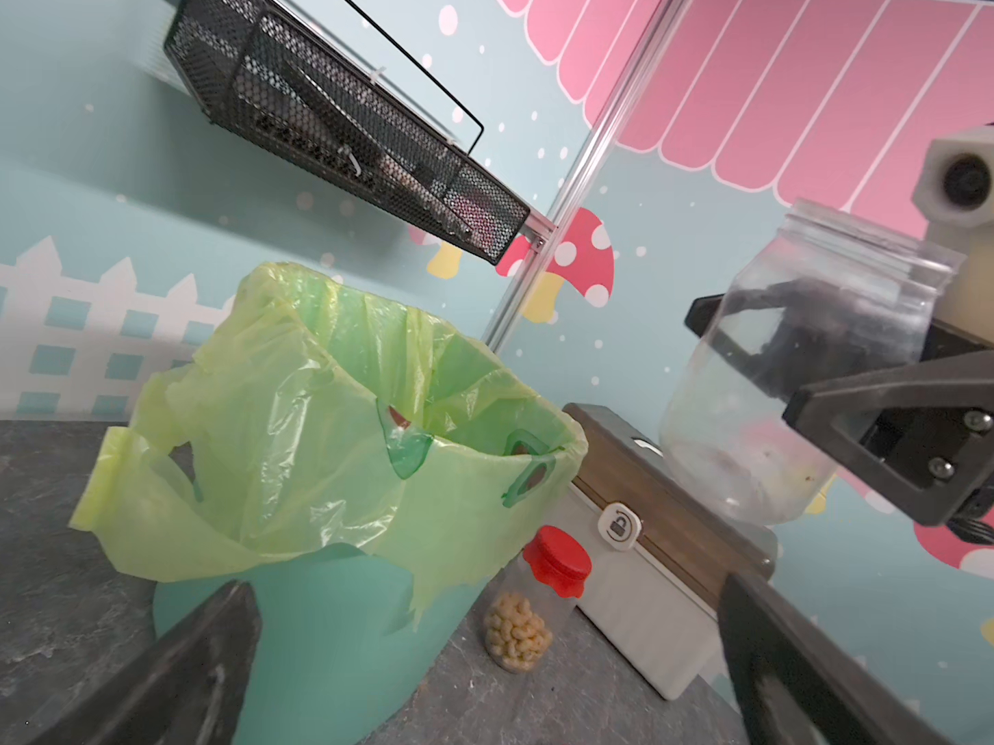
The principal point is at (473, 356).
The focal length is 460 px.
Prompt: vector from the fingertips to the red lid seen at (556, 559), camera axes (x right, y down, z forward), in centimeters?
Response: (7.3, 14.6, 36.2)

